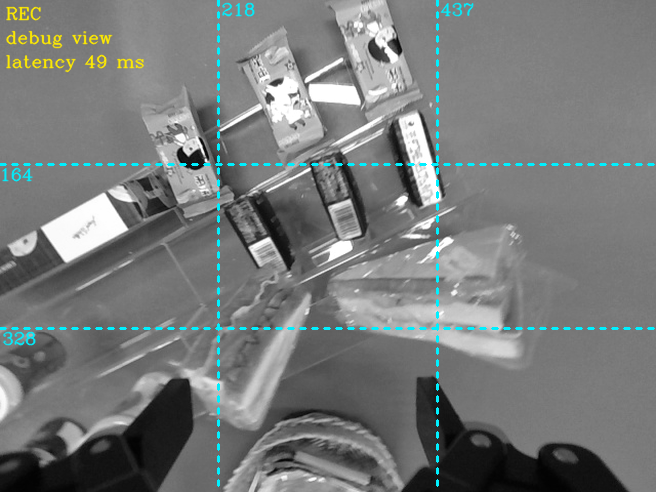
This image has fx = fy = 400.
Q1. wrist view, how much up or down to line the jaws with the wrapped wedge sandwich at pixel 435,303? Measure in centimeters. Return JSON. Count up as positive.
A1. {"up_cm": 0.5}

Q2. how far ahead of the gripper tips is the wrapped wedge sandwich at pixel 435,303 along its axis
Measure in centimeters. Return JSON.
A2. {"result_cm": 9.6}

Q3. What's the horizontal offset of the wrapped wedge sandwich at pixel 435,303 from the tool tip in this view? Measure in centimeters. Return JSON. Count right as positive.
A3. {"right_cm": 7.4}

